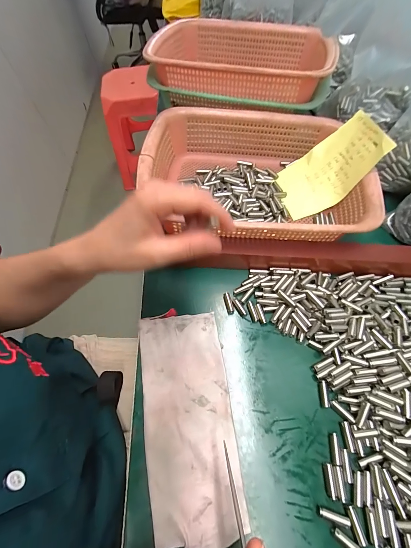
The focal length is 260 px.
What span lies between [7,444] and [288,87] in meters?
0.498

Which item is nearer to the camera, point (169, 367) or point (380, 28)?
point (169, 367)

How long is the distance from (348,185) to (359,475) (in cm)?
32.9

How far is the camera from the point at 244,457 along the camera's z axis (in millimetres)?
245

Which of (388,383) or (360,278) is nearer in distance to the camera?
(388,383)

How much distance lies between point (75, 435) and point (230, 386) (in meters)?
0.150

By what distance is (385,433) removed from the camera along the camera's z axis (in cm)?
24.2

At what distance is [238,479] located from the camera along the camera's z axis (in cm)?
23.7

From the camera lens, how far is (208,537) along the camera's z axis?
21.8cm

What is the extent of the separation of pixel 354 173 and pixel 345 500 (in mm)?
361

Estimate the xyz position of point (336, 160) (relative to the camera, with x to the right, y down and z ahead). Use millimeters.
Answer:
(193, -167, 375)

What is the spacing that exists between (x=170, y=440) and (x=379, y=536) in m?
0.186

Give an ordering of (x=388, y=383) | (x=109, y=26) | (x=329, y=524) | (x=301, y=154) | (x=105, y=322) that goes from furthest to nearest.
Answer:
(x=109, y=26) → (x=105, y=322) → (x=301, y=154) → (x=388, y=383) → (x=329, y=524)

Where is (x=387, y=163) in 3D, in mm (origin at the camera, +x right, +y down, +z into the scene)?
(268, -163, 376)

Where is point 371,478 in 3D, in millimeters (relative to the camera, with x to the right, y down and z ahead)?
(147, 180, 232)

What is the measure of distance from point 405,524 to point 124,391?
1.119ft

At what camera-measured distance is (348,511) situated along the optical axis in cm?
22.3

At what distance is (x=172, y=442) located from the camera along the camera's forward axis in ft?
0.812

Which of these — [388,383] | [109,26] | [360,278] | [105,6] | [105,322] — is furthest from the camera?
[109,26]

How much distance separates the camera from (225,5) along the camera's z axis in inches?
22.20

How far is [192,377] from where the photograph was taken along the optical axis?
27.8cm

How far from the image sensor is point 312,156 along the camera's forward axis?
39.7cm
